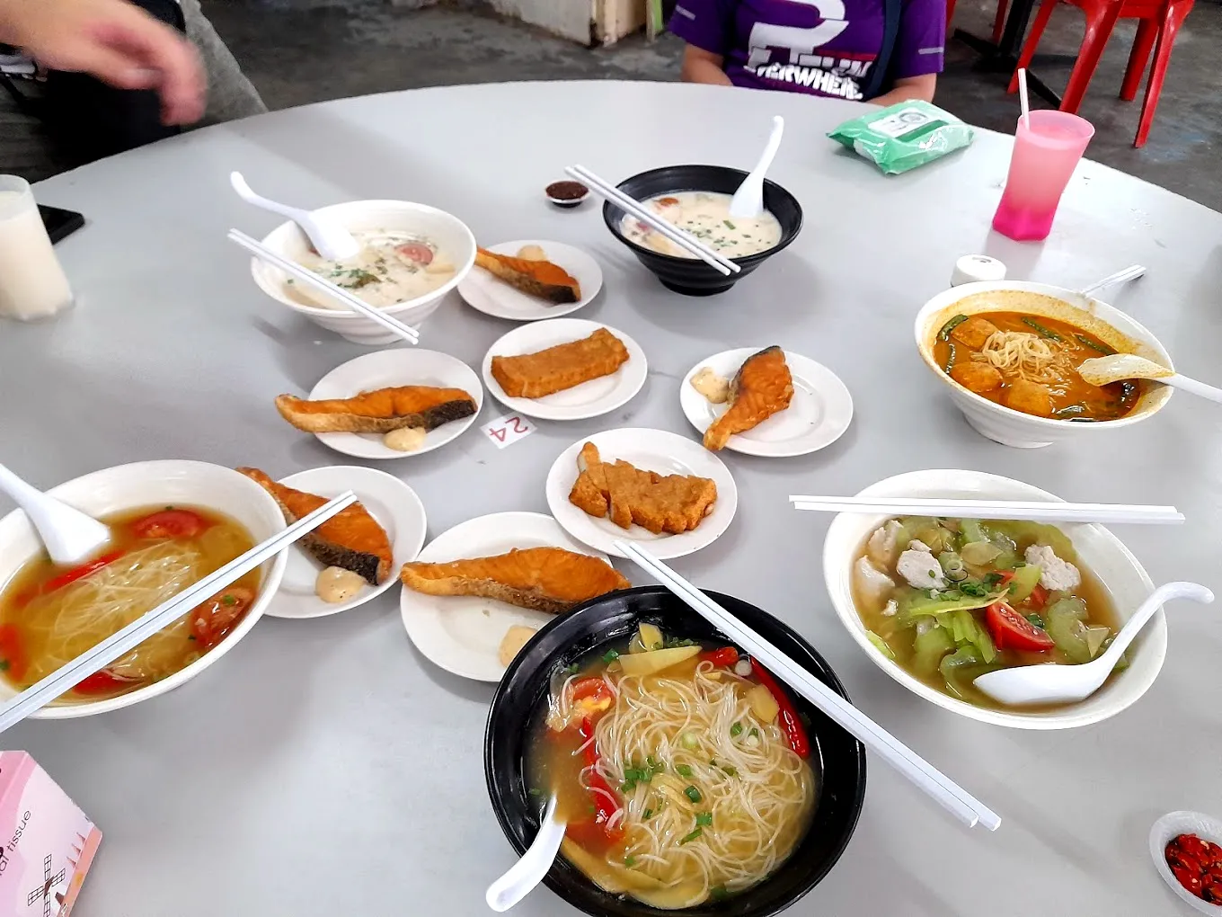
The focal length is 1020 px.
Input: Can you tell me which is farther away, the fried salmon slice at (x=519, y=577) or the white ceramic soup spoon at (x=1084, y=674)?
Output: fried salmon slice
Input: What's the real length of the bowl of noodle soup at (x=1039, y=360), longest dimension (inches)? Just the number.
Output: 8.6
Input: What's the real length of the fried salmon slice at (x=519, y=577), longest dimension (inches)? Just the number.
Output: 6.1
Input: The white ceramic soup spoon at (x=1084, y=674): how long (inches)? Just the number.
Output: 5.4
Input: Actual length of the white chopstick at (x=1002, y=510), please. Answer in inches. Just the number.
Output: 10.2
Input: Is the bowl of noodle soup at (x=1039, y=360) nearer the camera than the white chopstick at (x=1002, y=510), or is it the reverse?
Output: white chopstick
